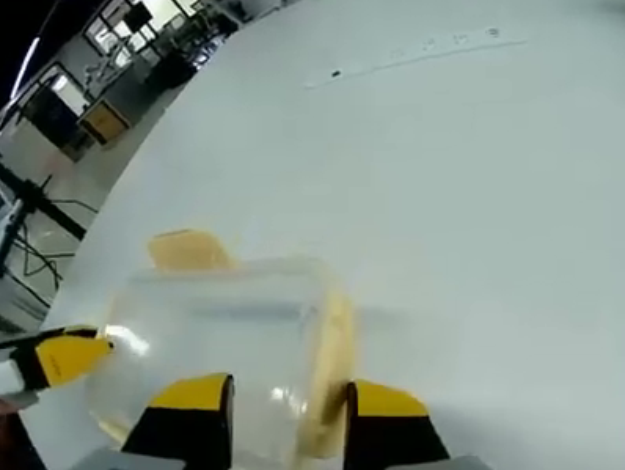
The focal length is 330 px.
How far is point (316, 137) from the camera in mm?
321

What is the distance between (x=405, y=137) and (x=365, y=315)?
153mm

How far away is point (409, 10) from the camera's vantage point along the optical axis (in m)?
0.404

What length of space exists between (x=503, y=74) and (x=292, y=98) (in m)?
0.257

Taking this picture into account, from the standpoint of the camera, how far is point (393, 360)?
171mm

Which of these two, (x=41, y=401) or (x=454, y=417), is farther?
(x=41, y=401)

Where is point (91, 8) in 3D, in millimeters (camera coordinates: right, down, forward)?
(-3521, -3675, 3508)

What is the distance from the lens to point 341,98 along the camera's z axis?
1.119 ft

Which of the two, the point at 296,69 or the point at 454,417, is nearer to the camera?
the point at 454,417

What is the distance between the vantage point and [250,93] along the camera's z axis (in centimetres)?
47.7

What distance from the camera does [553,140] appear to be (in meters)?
0.187

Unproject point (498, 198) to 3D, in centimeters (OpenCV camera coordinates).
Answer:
(12.2, -2.2, 19.0)

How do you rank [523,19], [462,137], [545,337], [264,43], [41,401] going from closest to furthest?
[545,337], [462,137], [523,19], [41,401], [264,43]

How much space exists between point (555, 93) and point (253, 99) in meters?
0.396

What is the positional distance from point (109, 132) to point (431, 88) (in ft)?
15.663

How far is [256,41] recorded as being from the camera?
26.12 inches

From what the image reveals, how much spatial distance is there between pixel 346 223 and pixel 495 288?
117mm

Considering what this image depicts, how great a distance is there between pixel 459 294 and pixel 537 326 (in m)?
0.051

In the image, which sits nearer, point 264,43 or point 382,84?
point 382,84

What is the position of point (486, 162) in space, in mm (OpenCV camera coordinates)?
(125, -50, 209)

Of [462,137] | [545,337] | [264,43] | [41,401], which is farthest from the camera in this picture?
[264,43]

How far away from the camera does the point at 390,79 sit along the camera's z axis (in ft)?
1.048

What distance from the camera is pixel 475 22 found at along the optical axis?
0.310 metres
